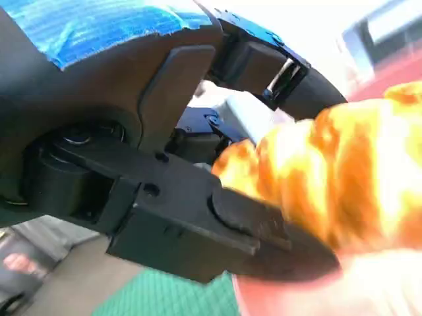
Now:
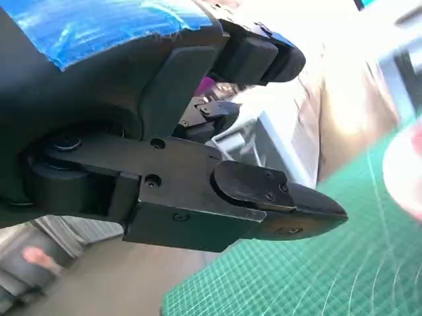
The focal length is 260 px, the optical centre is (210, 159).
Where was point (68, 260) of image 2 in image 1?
[52, 263]
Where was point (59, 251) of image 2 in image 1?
[42, 256]
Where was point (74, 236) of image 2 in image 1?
[58, 238]
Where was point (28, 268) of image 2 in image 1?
[10, 276]
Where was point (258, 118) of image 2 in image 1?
[229, 107]
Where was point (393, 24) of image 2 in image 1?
out of view
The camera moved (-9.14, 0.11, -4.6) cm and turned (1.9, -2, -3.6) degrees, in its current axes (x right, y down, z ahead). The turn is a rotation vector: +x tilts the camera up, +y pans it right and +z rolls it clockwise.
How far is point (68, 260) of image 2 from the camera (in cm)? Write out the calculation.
Match in image 1: (52, 263)
Lens distortion: small
Corrected for the turn = (52, 263) rotated by (-1.9, 2, 3.6) degrees = (56, 261)
Parallax in x = 56 - 68 = -12 px
Pixels from centre = 56 - 210 = -154 px
Depth = (focal length * move right - pixels from centre * move ahead) / parallax = (260 * (-9.14) - (-154) * (-4.6)) / (-12) = (-2376.4 - 708.4) / (-12) = -3084.8 / (-12) = 257.1 cm
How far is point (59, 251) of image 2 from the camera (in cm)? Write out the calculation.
Match in image 1: (42, 256)
Lens distortion: small
Corrected for the turn = (42, 256) rotated by (-1.9, 2, 3.6) degrees = (47, 253)
Parallax in x = 47 - 59 = -12 px
Pixels from centre = 47 - 210 = -163 px
Depth = (focal length * move right - pixels from centre * move ahead) / parallax = (260 * (-9.14) - (-163) * (-4.6)) / (-12) = (-2376.4 - 749.8) / (-12) = -3126.2 / (-12) = 260.5 cm
